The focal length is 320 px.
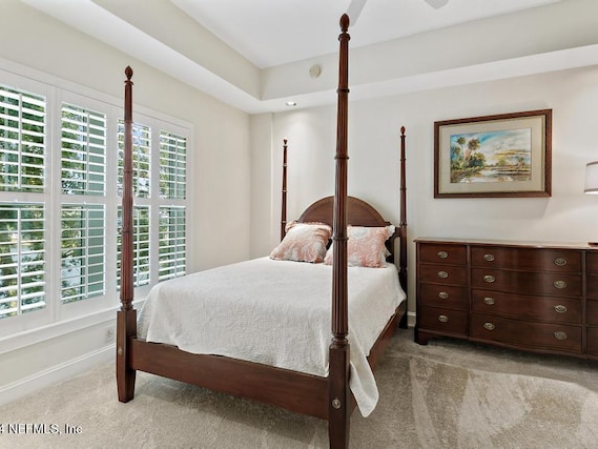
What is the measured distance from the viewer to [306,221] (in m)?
3.86

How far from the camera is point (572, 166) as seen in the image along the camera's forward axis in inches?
113

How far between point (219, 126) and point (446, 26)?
8.24 feet

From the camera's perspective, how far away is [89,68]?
7.94 feet

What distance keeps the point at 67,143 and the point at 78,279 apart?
38.7 inches

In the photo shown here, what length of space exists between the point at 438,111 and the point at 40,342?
3.94m

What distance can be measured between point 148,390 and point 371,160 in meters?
3.01

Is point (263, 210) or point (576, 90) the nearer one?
point (576, 90)

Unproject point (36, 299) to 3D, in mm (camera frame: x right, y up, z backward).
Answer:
(-1739, -493, -2132)

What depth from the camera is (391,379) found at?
7.59 ft

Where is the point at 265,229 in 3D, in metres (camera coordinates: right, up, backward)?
(-0.45, -0.07, -4.27)

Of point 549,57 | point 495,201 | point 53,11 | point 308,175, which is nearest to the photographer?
point 53,11

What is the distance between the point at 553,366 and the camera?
2.53 meters

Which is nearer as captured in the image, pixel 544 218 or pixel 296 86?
pixel 544 218

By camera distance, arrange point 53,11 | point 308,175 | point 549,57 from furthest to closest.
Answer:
1. point 308,175
2. point 549,57
3. point 53,11

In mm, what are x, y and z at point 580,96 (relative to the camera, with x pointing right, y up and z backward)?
(2509, 1144, -2844)

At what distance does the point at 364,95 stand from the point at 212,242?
2373 mm

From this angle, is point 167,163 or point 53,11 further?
point 167,163

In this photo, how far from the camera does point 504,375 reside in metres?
2.37

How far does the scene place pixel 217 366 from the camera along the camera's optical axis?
69.4 inches

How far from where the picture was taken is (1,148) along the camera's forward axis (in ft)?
6.41

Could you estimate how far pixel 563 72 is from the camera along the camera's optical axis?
2897mm

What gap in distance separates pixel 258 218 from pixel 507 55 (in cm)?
312
